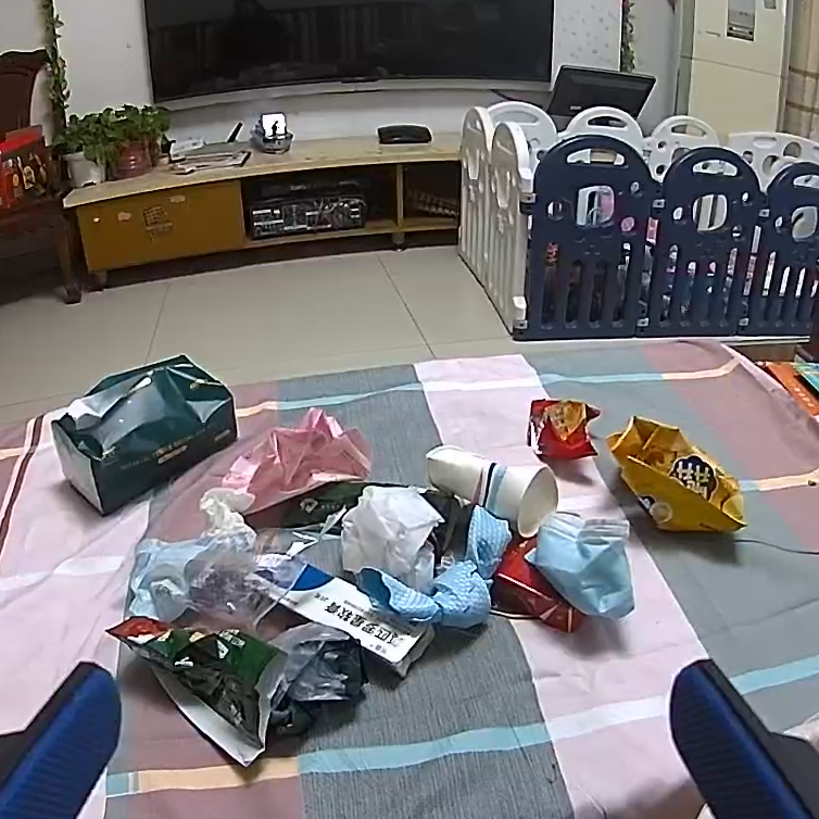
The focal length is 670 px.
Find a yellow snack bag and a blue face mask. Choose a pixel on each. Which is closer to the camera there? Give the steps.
Yellow snack bag: at (688, 494), depth ~ 49.6 cm
Blue face mask: at (579, 553), depth ~ 43.7 cm
Depths: 43.7 < 49.6
Closer: blue face mask
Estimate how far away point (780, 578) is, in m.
0.481
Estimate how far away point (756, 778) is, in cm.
8.1
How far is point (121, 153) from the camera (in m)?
2.160
